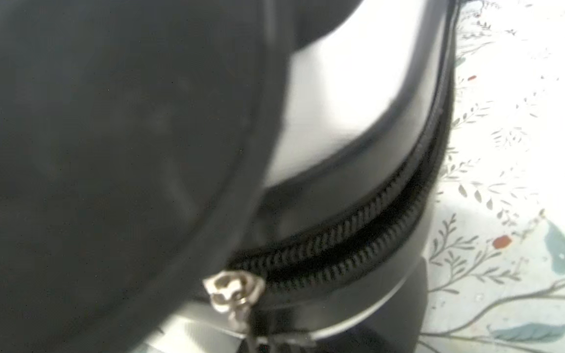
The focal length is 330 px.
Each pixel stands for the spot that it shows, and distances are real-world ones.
Point (460, 82) and point (546, 9) are 12.4 cm apart.
Point (450, 223) sits 20.5 cm from the camera.
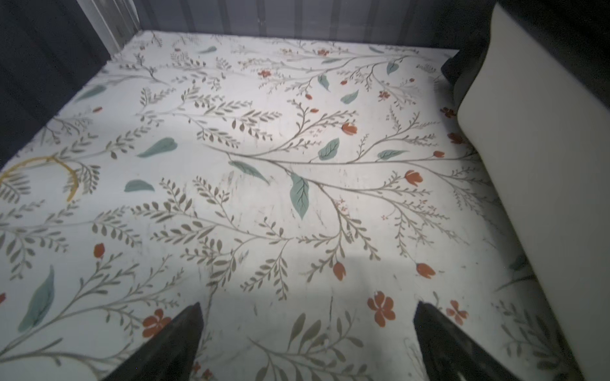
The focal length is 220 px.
Point (108, 205) and point (423, 141) are 27.0 cm apart.
Point (423, 141) sits 21.3 cm from the camera.
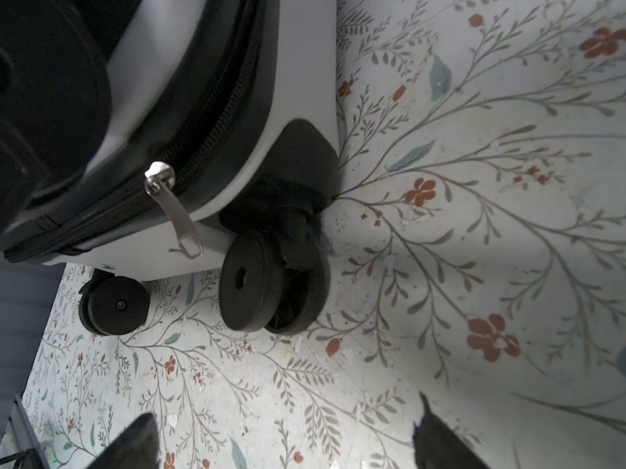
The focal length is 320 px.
Point (369, 81) and point (356, 143) are 4.5 cm apart.
Point (615, 217) sits 13.0 cm from the camera.
